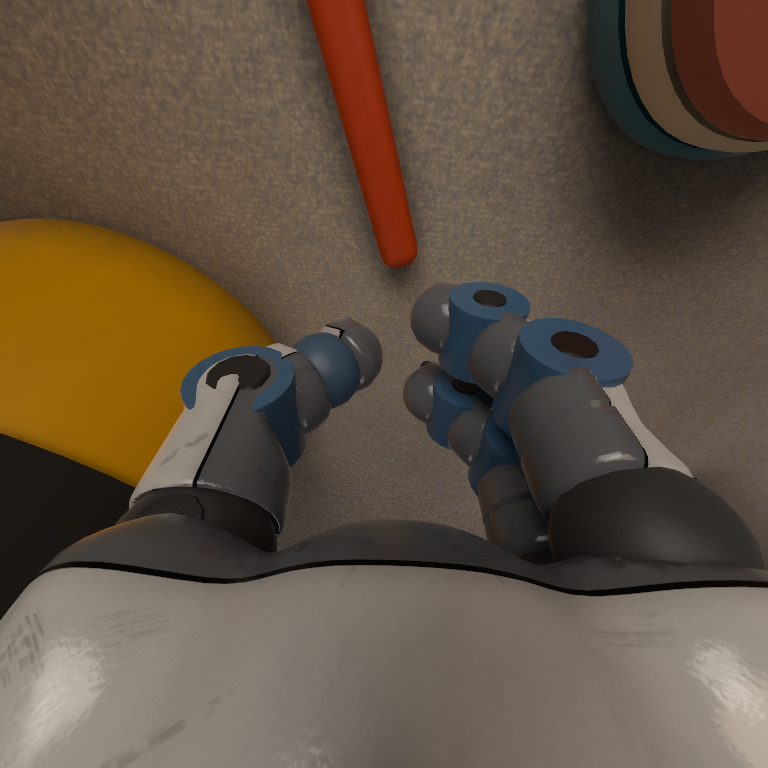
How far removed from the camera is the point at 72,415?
0.123 metres

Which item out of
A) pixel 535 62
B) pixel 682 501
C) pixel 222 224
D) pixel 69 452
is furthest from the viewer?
pixel 222 224

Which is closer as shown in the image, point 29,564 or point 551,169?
point 29,564

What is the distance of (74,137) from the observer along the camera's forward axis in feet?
0.545

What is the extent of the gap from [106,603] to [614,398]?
0.264 feet

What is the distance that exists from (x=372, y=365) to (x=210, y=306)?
149mm

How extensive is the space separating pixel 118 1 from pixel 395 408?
0.269 metres

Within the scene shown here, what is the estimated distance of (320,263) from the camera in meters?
0.206

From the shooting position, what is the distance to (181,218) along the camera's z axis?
191mm

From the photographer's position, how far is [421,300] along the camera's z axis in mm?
93

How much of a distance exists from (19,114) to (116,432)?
17.2 cm

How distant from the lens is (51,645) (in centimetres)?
3.1

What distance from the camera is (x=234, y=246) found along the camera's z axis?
0.658 feet

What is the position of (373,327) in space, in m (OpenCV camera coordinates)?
(-0.008, -0.041, 0.236)

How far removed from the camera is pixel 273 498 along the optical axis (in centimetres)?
6.4

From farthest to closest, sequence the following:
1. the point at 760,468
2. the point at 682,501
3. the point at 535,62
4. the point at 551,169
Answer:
the point at 760,468 → the point at 551,169 → the point at 535,62 → the point at 682,501

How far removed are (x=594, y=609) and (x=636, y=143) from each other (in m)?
0.215

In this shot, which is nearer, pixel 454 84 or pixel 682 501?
pixel 682 501

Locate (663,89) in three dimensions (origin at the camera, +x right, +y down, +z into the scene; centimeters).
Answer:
(10.5, -11.1, 12.2)

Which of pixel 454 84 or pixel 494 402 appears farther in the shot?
pixel 454 84

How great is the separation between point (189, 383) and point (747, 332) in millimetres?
339

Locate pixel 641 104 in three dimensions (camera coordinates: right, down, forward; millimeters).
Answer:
(108, -118, 137)

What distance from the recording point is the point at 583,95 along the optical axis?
149 millimetres
